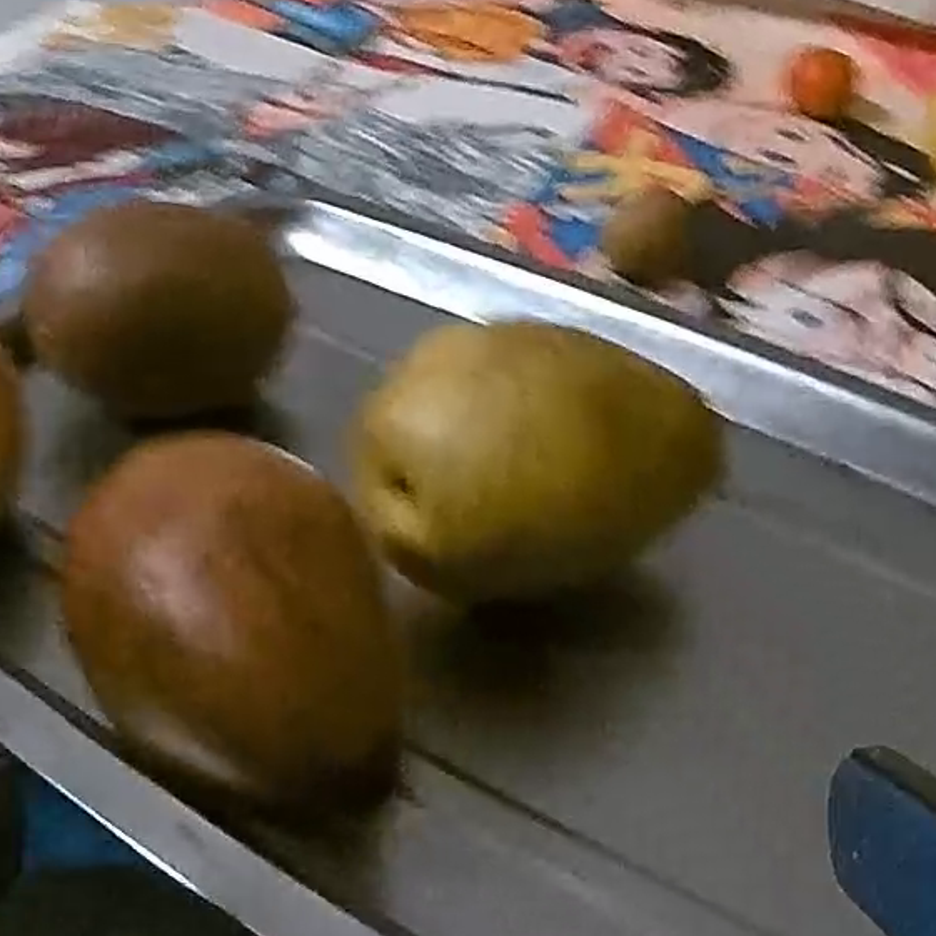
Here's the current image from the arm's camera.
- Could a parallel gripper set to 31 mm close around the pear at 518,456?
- no
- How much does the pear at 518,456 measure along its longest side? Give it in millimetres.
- 71 mm
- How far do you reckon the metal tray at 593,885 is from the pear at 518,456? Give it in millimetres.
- 75 mm
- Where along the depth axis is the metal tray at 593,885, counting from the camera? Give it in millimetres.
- 196 mm
